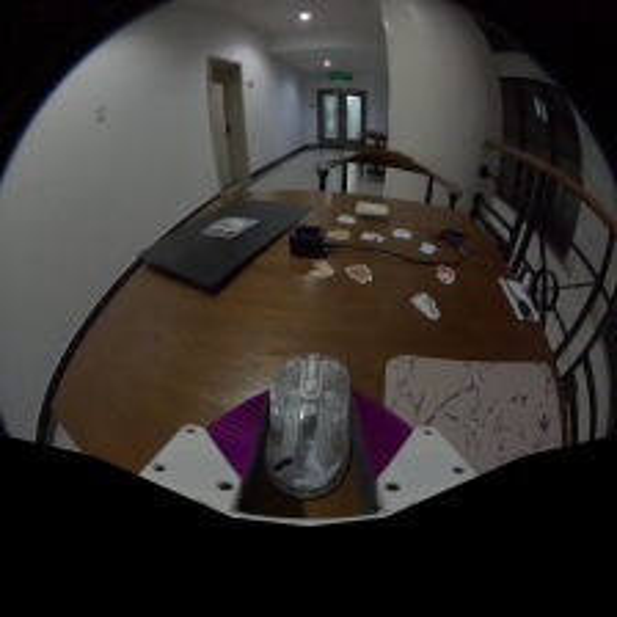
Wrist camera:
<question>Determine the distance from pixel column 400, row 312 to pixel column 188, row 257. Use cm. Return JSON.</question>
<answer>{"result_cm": 33.3}</answer>
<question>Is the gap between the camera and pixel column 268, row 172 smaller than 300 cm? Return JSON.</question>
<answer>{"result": false}</answer>
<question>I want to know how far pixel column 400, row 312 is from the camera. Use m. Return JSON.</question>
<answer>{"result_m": 0.278}</answer>
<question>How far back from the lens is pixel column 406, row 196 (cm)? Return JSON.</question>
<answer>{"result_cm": 152.1}</answer>
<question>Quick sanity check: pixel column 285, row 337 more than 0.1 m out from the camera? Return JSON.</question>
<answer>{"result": true}</answer>
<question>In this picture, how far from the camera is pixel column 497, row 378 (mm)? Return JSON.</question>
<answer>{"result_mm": 197}</answer>
